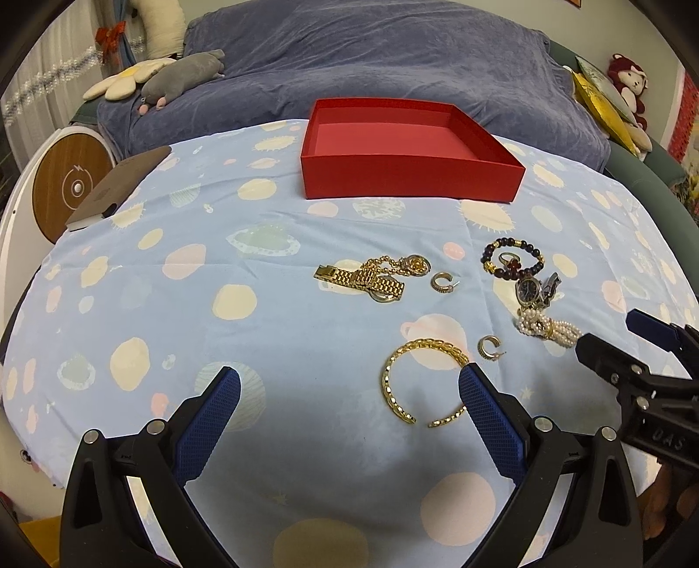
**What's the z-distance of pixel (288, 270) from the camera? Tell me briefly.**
Roughly 20.6 cm from the viewpoint.

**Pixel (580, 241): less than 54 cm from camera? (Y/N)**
Y.

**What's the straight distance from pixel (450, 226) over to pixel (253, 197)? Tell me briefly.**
roughly 20.6 cm

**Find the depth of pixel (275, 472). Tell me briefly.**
12.3 cm, roughly.

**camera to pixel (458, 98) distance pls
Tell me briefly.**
I'd say 67.3 cm.

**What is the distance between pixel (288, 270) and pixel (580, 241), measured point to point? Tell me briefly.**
My estimate is 33.5 cm.

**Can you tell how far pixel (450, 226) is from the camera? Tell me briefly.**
Close to 23.9 cm.

